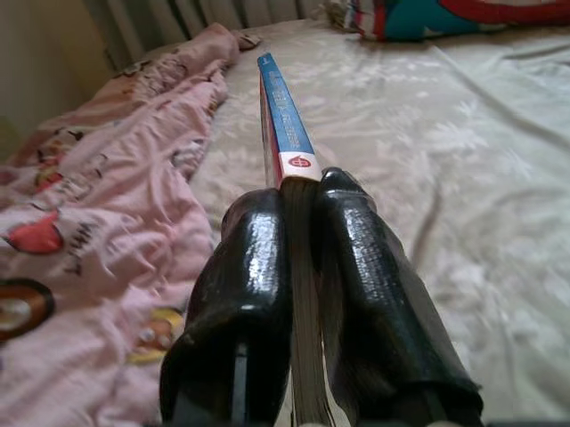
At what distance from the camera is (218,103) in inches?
32.88

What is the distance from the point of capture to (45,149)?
0.769 m

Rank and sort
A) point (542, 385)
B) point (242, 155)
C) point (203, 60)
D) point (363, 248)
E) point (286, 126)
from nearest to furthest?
point (363, 248), point (286, 126), point (542, 385), point (242, 155), point (203, 60)

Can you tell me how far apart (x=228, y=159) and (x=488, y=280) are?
457mm

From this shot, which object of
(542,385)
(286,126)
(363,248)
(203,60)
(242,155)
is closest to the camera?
(363,248)

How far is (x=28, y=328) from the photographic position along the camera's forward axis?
40.3 centimetres

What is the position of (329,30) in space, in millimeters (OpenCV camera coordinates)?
(151, -576, 1130)

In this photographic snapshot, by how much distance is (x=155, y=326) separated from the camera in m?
0.373

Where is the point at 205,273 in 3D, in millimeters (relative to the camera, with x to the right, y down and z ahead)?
(-14, 12, 64)

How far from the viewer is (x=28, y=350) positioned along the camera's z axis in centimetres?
38.2

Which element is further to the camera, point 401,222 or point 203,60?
point 203,60

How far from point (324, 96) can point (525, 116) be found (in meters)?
0.380

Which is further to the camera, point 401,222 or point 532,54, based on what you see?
point 532,54

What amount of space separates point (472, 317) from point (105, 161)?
1.963 feet

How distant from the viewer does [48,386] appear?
0.338 metres

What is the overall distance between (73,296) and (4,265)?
0.084 metres

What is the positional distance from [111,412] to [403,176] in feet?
1.476

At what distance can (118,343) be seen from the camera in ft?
1.159

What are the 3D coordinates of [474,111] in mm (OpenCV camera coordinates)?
(337, -174, 619)

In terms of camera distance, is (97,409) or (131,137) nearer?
(97,409)

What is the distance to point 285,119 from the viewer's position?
119mm

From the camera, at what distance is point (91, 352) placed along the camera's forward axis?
36.3 centimetres

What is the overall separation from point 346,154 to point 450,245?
24.3 cm
